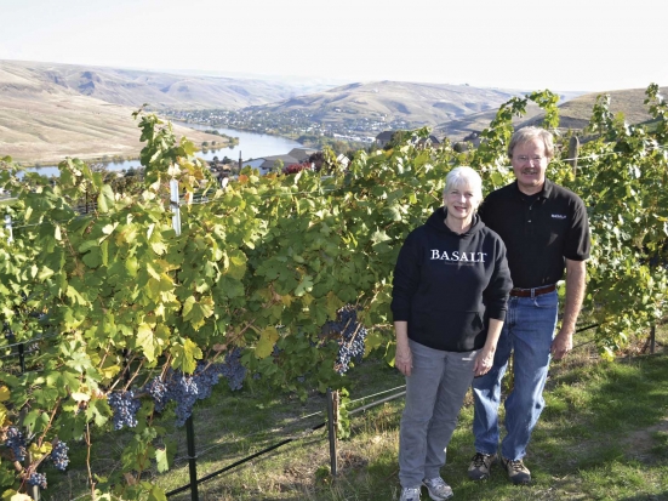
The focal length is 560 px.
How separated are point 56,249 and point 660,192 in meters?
5.88

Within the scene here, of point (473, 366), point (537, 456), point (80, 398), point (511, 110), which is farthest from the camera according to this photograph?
point (511, 110)

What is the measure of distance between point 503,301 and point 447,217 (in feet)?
1.78

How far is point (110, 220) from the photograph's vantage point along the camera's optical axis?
2.42 meters

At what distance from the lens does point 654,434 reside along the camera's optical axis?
4329mm

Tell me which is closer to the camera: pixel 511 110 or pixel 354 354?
pixel 354 354

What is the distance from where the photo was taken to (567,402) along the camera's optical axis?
16.1ft

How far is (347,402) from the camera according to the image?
4.53m

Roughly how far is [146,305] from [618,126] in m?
5.30

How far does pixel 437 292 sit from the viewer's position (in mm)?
2903

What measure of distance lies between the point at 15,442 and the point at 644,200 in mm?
6070

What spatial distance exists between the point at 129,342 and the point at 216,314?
1.52 ft

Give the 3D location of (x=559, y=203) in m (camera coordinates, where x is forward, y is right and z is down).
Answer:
(3.20, 1.28, -0.27)

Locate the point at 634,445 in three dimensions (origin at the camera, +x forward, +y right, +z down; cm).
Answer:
(419, 223, 145)

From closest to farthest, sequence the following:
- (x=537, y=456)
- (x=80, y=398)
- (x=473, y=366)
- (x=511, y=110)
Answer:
(x=80, y=398), (x=473, y=366), (x=537, y=456), (x=511, y=110)

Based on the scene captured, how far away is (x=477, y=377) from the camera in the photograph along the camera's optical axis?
3569 mm

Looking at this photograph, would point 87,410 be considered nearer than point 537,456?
Yes

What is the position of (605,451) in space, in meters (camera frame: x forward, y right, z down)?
(4.08, 1.96, 1.45)

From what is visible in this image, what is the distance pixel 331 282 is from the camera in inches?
123

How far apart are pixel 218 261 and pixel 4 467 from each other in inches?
62.6

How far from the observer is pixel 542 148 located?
3.12 meters

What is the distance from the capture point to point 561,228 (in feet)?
10.6

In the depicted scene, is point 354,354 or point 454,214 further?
point 354,354
